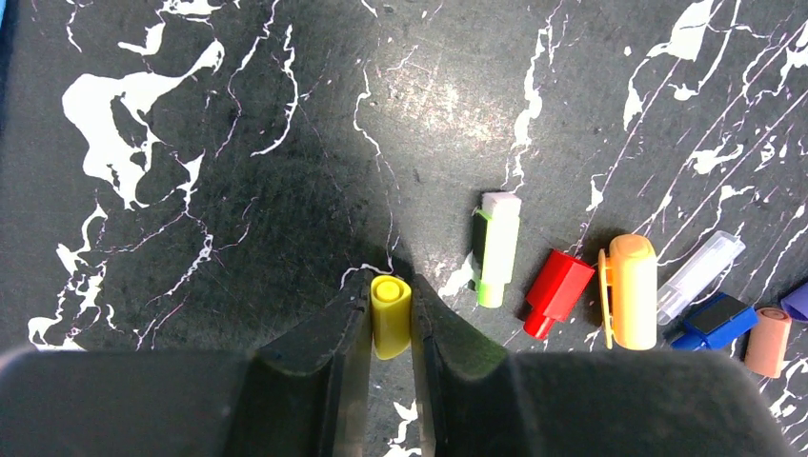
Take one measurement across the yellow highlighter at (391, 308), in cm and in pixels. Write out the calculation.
Actual size ≈ 2.7 cm
Endpoints: (391, 276), (391, 358)
Apparent size = 358 - 276 = 82 px
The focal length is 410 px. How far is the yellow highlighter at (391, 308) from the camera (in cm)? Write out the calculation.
Distance from the camera = focal length · actual size / apparent size = 410 · 2.7 / 82 = 13.5 cm
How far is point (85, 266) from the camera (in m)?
0.133
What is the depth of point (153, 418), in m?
0.031
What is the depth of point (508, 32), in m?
0.130
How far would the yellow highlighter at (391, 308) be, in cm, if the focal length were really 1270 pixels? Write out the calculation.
Distance from the camera = focal length · actual size / apparent size = 1270 · 2.7 / 82 = 41.8 cm
